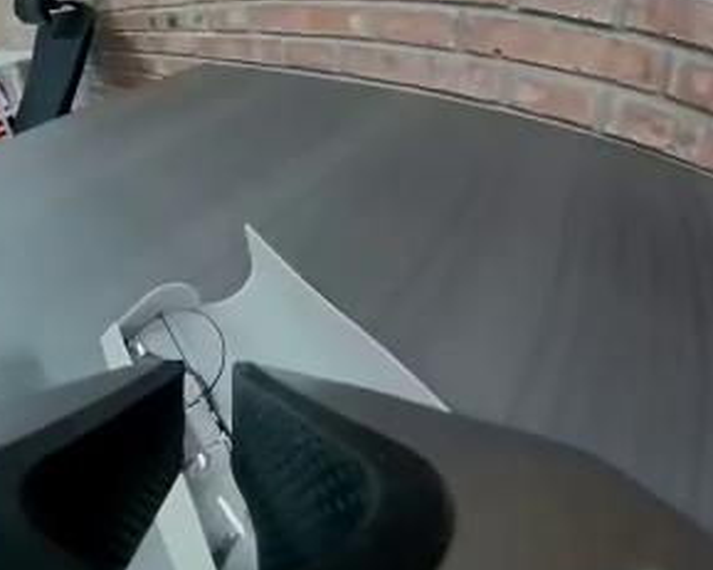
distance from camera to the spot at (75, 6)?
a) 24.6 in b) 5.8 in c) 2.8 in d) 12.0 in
a)
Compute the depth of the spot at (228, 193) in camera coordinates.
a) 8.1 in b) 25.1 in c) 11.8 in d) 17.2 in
c)
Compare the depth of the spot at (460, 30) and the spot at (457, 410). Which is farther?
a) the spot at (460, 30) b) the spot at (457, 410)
a)
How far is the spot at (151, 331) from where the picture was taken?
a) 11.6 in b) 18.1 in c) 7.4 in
c)
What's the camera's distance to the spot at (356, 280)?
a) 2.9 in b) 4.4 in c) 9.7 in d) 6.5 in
c)
